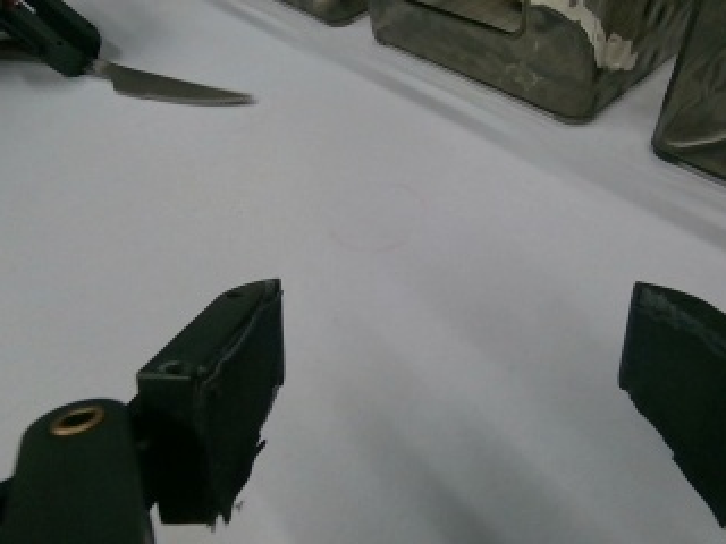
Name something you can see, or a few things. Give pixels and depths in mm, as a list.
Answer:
- knife [166,87]: 304 mm

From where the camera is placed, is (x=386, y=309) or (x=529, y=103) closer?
(x=386, y=309)

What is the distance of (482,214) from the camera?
0.191 m

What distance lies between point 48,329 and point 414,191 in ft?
0.496

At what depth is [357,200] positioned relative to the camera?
8.26 inches

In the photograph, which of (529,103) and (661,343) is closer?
(661,343)

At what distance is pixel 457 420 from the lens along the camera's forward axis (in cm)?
14.0

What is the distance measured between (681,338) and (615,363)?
0.071 metres

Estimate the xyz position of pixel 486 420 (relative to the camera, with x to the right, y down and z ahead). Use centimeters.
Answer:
(3.6, 4.3, 13.9)

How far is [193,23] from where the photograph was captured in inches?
14.22

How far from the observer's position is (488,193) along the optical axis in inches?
7.77

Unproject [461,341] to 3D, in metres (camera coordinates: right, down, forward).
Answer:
(0.032, 0.022, 0.157)

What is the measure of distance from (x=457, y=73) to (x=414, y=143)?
0.062 m

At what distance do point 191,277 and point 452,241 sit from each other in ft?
0.336

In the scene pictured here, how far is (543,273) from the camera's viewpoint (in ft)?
0.549

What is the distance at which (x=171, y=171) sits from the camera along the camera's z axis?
0.816 feet

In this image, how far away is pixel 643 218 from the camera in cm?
17.4

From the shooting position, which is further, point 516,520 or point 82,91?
point 82,91
